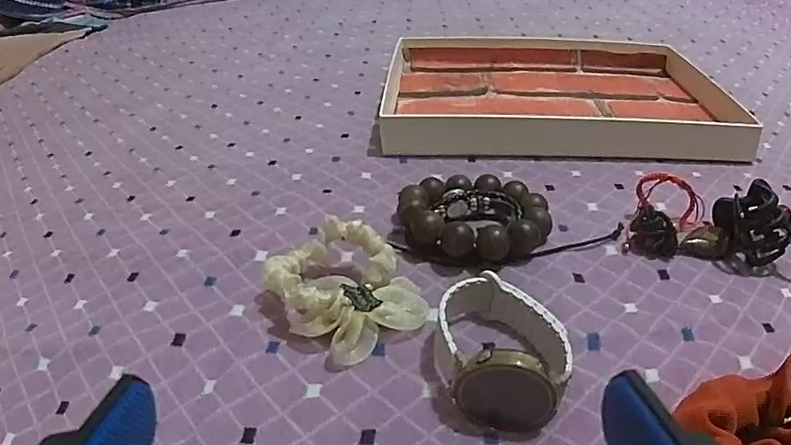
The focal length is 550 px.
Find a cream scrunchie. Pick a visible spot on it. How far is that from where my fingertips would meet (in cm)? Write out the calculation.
Where the fingertips would meet: pixel (373, 357), depth ≈ 13.1 cm
Cream scrunchie: pixel (327, 303), depth ≈ 26.2 cm
Ahead = object depth - fingertip depth = 26.2 - 13.1 = 13.1 cm
Right of the fingertips ≈ -2.3 cm
Down from the fingertips ≈ 0.8 cm
Distance = √(ahead² + right² + down²) = √(13.1² + (-2.3)² + 0.8²) = 13.3 cm
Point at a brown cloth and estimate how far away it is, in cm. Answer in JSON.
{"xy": [764, 423], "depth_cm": 17.3}
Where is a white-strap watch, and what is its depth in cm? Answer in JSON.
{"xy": [504, 391], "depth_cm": 20.9}
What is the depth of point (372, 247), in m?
0.292
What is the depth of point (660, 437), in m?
0.081
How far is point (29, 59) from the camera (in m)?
0.920
